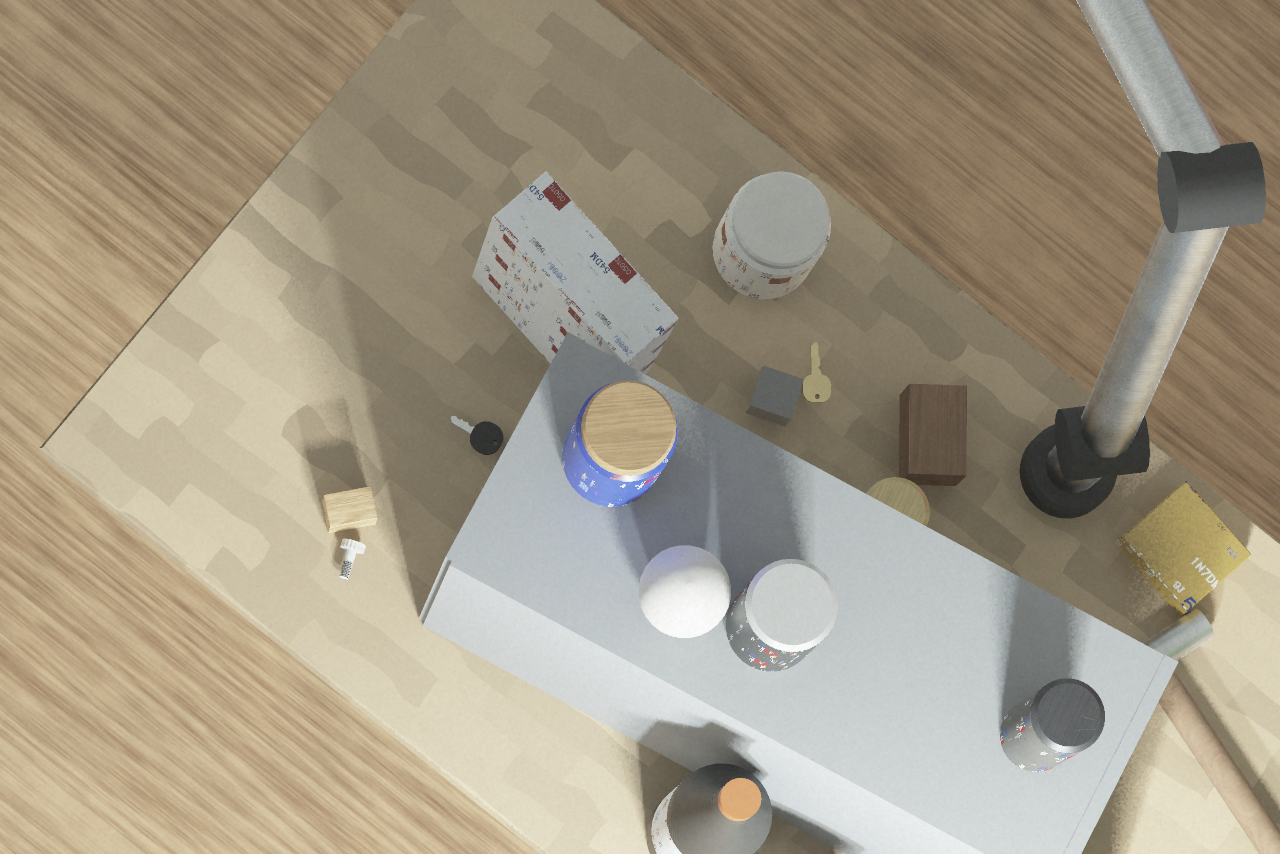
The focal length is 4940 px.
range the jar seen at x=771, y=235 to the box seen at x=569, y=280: 0.7 ft.
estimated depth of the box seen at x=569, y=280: 12.3 ft.
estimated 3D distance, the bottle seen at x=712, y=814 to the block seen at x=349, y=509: 1.4 ft.
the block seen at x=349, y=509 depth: 12.7 ft.
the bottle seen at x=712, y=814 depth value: 12.0 ft.
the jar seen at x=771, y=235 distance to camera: 12.7 ft.
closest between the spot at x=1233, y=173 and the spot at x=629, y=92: The spot at x=1233, y=173.
